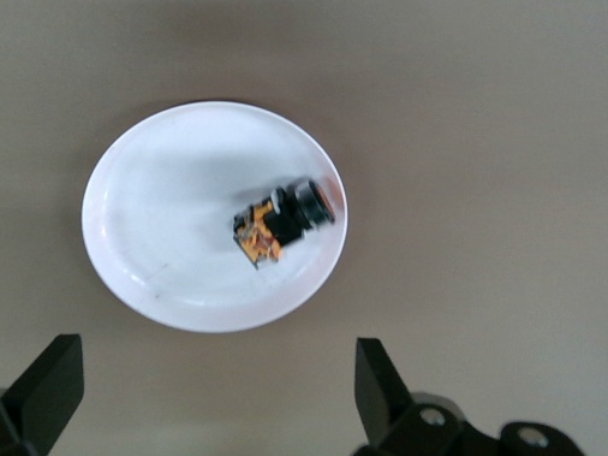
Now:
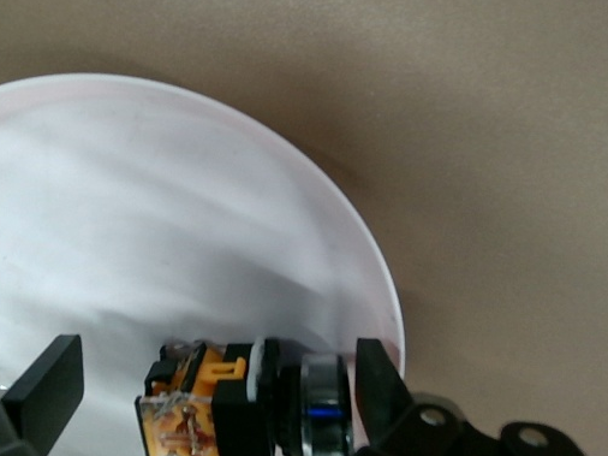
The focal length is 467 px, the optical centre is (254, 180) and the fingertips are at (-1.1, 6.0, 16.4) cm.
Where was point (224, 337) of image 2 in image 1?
[258, 198]
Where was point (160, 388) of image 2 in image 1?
[241, 229]
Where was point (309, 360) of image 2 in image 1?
[298, 189]
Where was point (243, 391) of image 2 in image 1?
[274, 211]
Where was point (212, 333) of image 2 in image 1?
[252, 200]
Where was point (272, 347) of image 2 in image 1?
[280, 191]
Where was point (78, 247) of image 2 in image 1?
[175, 191]
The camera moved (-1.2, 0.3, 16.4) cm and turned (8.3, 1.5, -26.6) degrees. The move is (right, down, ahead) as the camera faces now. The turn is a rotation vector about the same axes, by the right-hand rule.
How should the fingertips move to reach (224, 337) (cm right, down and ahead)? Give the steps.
Match in image 1: (258, 198)
Lens distortion: small
Without the rotation = (258, 198) rotated by (-8.3, -1.5, 26.6) degrees = (222, 261)
Disparity in y = 261 - 337 = -76 px
Pixels from centre = 261 - 180 = 81 px
Depth = (focal length * move down - pixels from centre * move ahead) / disparity = (467 * 0.3 - 81 * 16.4) / (-76) = (140.1 - 1328.4) / (-76) = -1188.3 / (-76) = 15.6 cm
Right of the camera = (x - centre x) * depth / focal length = (224 - 254) * 15.6 / 467 = -1.0 cm
Down from the camera = (y - centre y) * depth / focal length = (337 - 180) * 15.6 / 467 = 5.2 cm
Offset = (right, down, depth) - fingertips = (-1.0, 5.2, 15.6) - (-1.1, 6.0, 16.4) = (0.1, -0.8, -0.8) cm
Between the fingers? yes
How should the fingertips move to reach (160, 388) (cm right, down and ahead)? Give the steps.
Match in image 1: (241, 229)
Lens distortion: small
Without the rotation = (241, 229) rotated by (-8.3, -1.5, 26.6) degrees = (192, 282)
Disparity in y = 282 - 388 = -106 px
Pixels from centre = 282 - 180 = 102 px
Depth = (focal length * move down - pixels from centre * move ahead) / disparity = (467 * 0.3 - 102 * 16.4) / (-106) = (140.1 - 1672.8) / (-106) = -1532.7 / (-106) = 14.5 cm
Right of the camera = (x - centre x) * depth / focal length = (160 - 254) * 14.5 / 467 = -2.9 cm
Down from the camera = (y - centre y) * depth / focal length = (388 - 180) * 14.5 / 467 = 6.5 cm
Offset = (right, down, depth) - fingertips = (-2.9, 6.5, 14.5) - (-1.1, 6.0, 16.4) = (-1.8, 0.5, -1.9) cm
Between the fingers? yes
